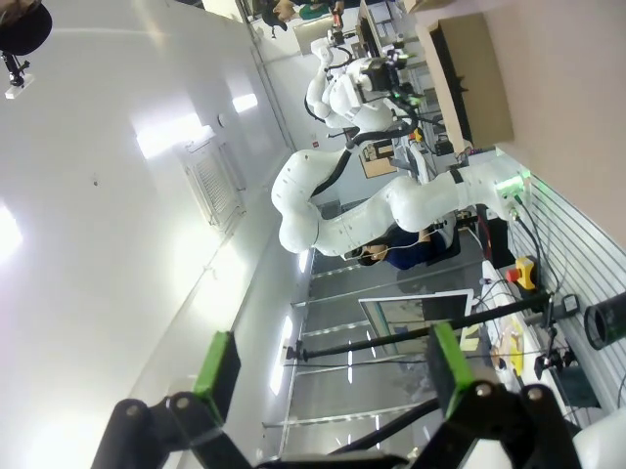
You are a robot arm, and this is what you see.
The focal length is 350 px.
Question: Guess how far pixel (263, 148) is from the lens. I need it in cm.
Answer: 452 cm

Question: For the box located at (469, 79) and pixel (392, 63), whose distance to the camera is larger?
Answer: pixel (392, 63)

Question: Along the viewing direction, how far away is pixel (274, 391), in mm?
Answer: 3014 mm

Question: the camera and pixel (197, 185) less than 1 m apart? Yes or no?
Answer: no

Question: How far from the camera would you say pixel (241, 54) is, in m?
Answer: 4.64 m

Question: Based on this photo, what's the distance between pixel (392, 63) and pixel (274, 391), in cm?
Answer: 298 cm

